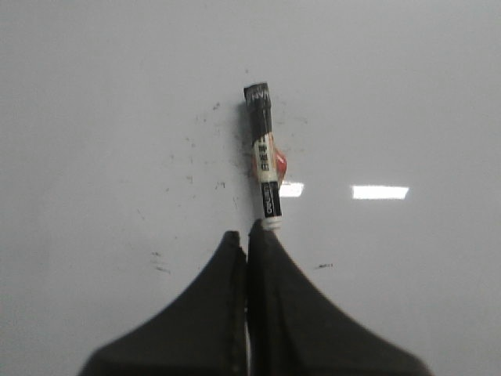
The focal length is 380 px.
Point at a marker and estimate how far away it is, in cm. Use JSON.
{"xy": [256, 94], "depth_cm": 29.2}
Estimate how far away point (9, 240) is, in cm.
32.3
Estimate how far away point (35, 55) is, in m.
0.329
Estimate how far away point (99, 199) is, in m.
0.321
